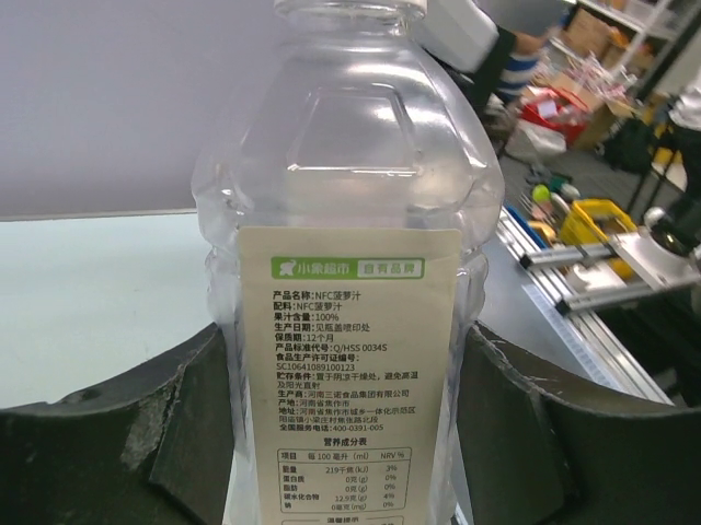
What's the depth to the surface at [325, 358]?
11.1 cm
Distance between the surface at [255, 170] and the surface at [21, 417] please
6.6 cm
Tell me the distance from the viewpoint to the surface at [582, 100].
324.1 cm
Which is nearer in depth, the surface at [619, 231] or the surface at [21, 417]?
The surface at [21, 417]
